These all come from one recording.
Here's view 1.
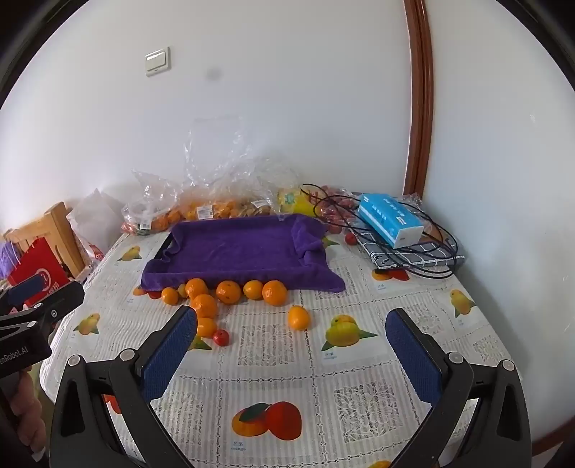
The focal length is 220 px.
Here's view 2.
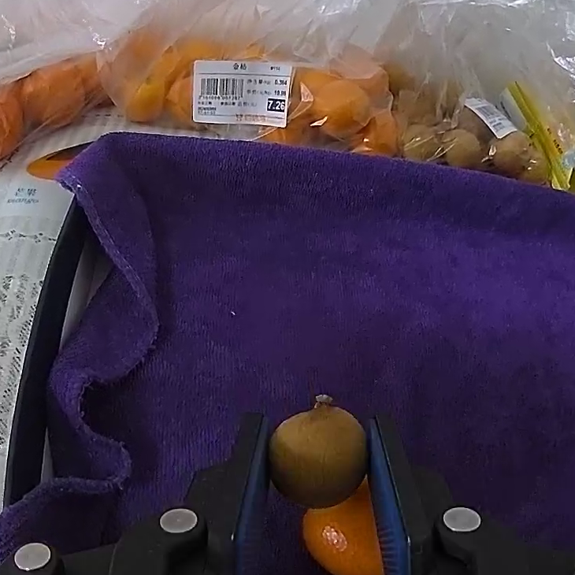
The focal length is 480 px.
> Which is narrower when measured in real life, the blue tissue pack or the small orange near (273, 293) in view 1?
The small orange
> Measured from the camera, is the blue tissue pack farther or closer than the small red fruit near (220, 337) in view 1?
Farther
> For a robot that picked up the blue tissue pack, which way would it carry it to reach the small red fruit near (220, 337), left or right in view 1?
Left
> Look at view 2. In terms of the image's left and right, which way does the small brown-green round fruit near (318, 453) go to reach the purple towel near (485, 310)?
Right
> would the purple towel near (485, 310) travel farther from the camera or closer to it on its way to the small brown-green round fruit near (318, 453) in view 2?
Closer
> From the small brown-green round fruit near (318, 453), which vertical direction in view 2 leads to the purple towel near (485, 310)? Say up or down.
Up
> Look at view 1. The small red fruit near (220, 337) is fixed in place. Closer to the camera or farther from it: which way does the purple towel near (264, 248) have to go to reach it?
Closer
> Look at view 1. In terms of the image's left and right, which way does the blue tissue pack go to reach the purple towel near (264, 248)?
Left
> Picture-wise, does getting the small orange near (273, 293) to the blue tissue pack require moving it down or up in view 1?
Up
